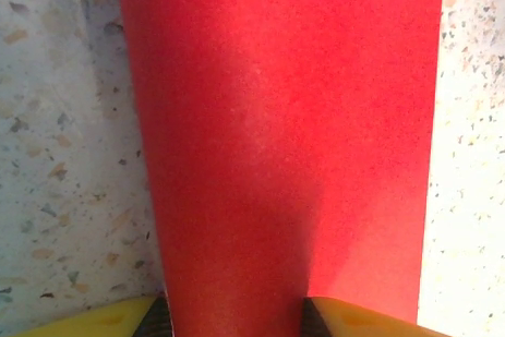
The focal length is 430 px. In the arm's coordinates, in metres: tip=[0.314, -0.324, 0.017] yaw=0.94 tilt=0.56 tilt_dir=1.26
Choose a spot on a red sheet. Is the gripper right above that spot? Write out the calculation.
Red sheet: pixel (283, 16)
Going straight down, the gripper lands at: (231, 316)
Offset right in the picture ~ 0.008 m
Offset up in the picture ~ 0.063 m
Picture right, in the arm's axes = (cos(yaw), sin(yaw)) = (cos(0.94), sin(0.94)) = (0.590, 0.808)
Picture up, in the arm's axes = (-sin(yaw), cos(yaw)) = (-0.808, 0.590)
Move = offset right * picture right + offset up * picture up = 0.008 * (0.590, 0.808) + 0.063 * (-0.808, 0.590) = (-0.046, 0.044) m
Goal = tip + move = (0.314, -0.324) + (-0.046, 0.044) = (0.268, -0.280) m
Length of the move = sqrt((-0.046)**2 + 0.044**2) = 0.064 m
Lined up (within 0.02 m)? 0.064 >= 0.02, so no
